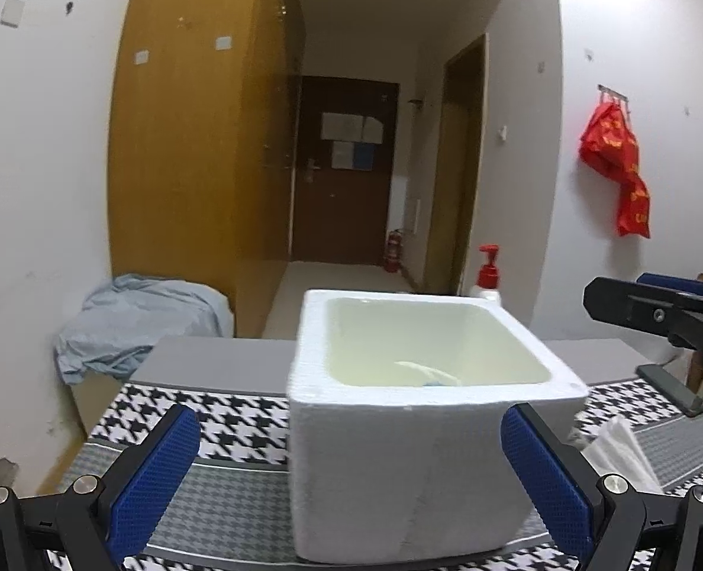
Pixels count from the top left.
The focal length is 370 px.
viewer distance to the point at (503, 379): 0.262 metres
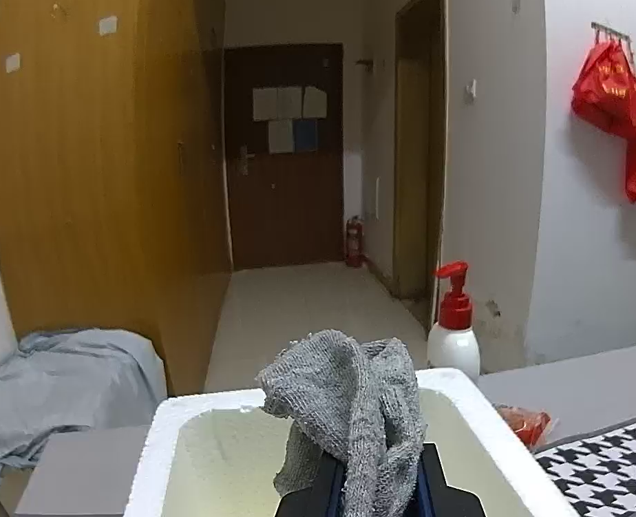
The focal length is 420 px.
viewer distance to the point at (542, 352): 1.399 metres
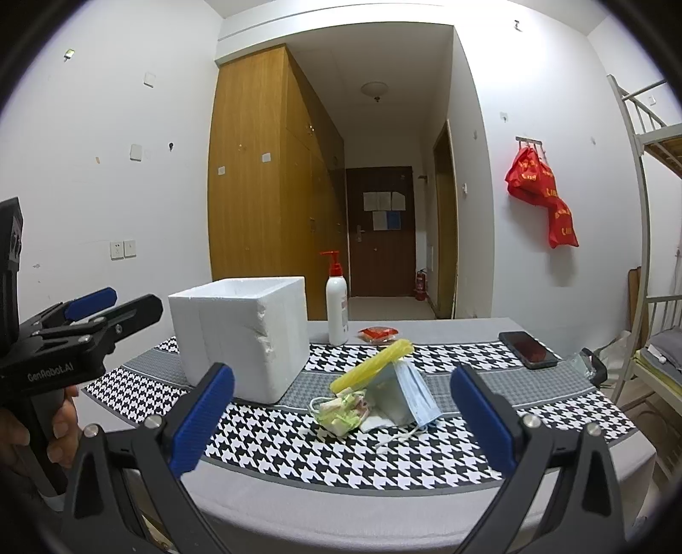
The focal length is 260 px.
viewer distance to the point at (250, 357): 0.330 metres
